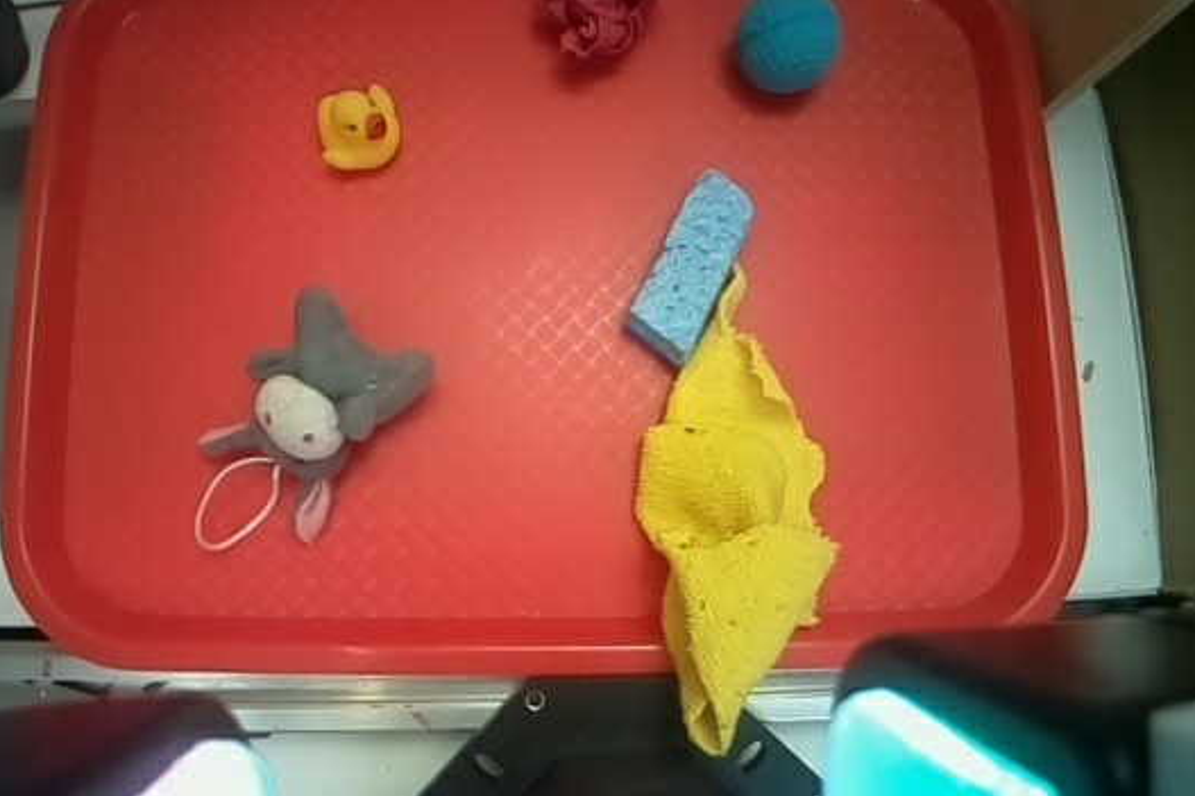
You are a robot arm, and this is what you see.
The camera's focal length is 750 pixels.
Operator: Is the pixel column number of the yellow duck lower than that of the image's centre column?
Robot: yes
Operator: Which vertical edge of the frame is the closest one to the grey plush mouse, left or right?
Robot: left
